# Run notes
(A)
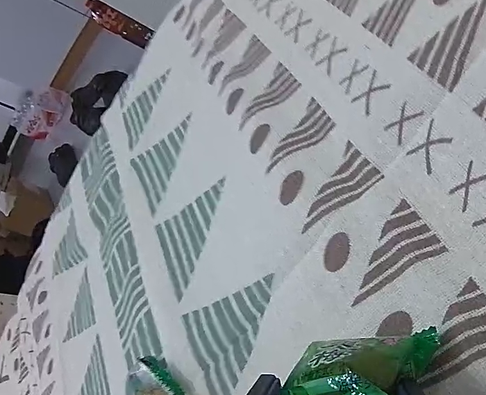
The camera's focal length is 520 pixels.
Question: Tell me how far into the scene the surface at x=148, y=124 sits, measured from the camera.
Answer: Maybe 43.0 centimetres.

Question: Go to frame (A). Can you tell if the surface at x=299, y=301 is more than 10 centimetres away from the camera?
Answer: Yes.

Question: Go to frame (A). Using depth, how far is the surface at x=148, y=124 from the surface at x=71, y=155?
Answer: roughly 173.5 centimetres

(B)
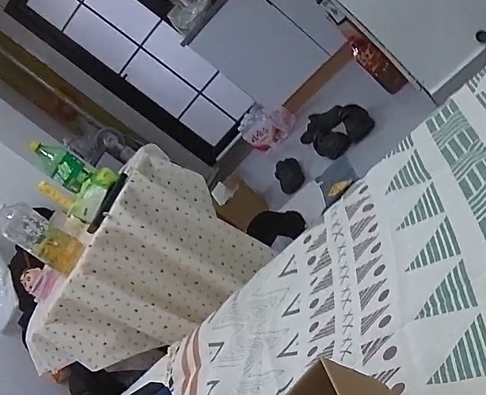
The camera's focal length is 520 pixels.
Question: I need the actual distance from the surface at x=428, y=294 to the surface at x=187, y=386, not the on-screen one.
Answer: Roughly 52.2 centimetres in a straight line.

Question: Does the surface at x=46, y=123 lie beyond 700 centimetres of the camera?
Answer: No.

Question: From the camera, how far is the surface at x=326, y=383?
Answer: I'd say 41.1 centimetres.

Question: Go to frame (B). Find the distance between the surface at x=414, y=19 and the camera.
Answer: Looks like 157.3 centimetres.

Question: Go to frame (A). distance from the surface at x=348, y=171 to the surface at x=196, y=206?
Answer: It's about 12.2 centimetres.

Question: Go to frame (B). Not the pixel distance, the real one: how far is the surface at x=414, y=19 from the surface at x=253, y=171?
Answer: My estimate is 147.9 centimetres.

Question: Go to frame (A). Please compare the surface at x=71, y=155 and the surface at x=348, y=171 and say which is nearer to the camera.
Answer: That's the surface at x=348, y=171.

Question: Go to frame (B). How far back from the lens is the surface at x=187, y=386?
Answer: Close to 86.4 centimetres.

